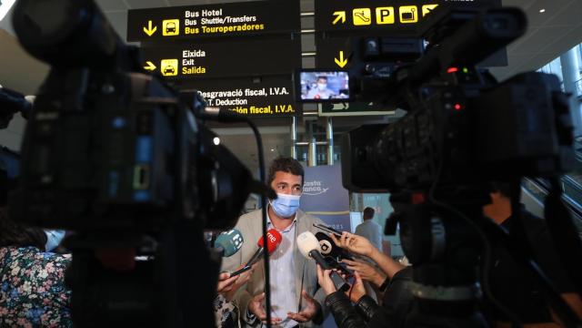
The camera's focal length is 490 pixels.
The actual length of the handheld microphone seen at (316, 254) is close to 214 millimetres.
The distance between the camera and the black camera body seen at (460, 117) comes out to 819 millimetres.
